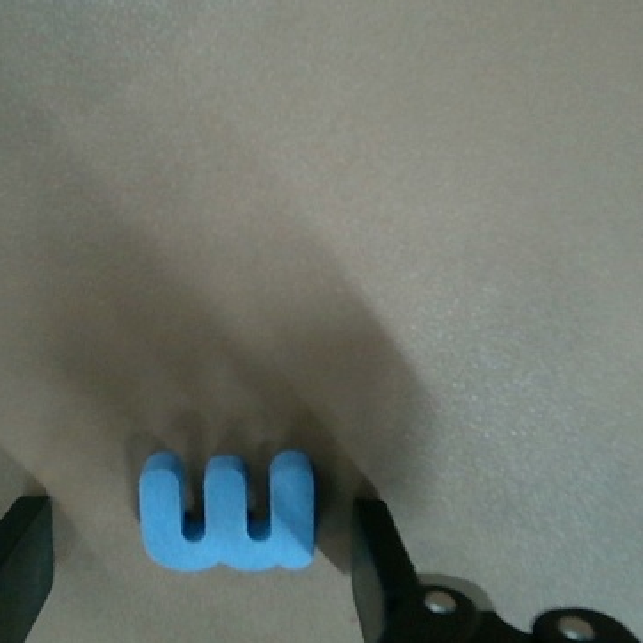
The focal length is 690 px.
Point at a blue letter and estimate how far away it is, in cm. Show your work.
Location: (224, 512)
Opposite edges: (227, 456), (229, 566)
Size in pixels = sqrt((229 - 227)**2 + (566 - 456)**2) = 110 px
Physical size ~ 2.4 cm
Depth = focal length * physical size / size in pixels = 690 * 2.4 / 110 = 15.1 cm
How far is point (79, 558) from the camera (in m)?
0.150
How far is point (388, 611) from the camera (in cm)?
11.7
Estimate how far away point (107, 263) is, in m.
0.135
